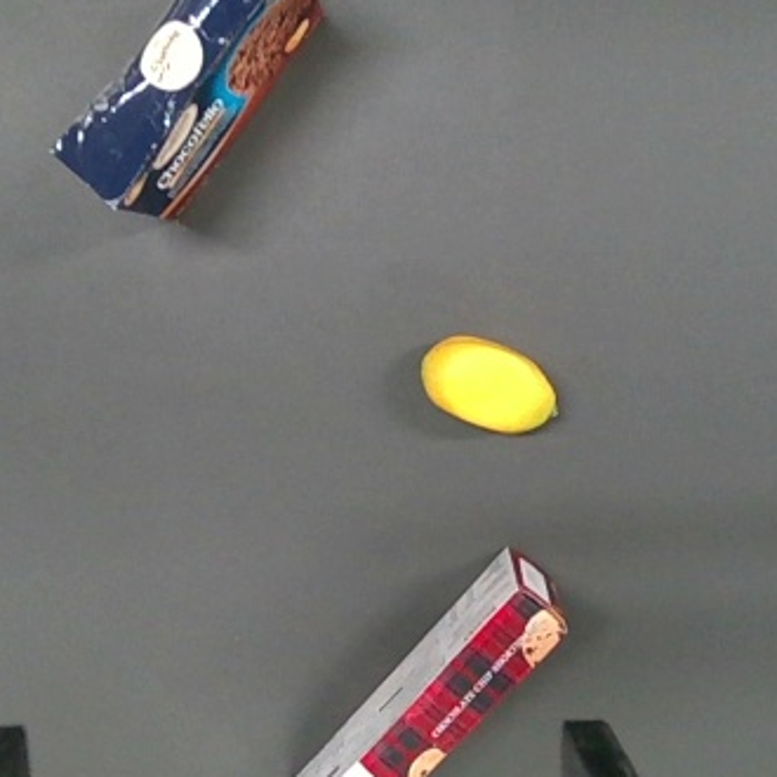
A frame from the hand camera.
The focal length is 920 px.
1. Tell me how much farther the gripper must advance to line up with the red cookie box at (x=422, y=714). I need it in centimeters. Just the number.
34.3
2. If you want to line up with the red cookie box at (x=422, y=714), is it a left or a right move?
right
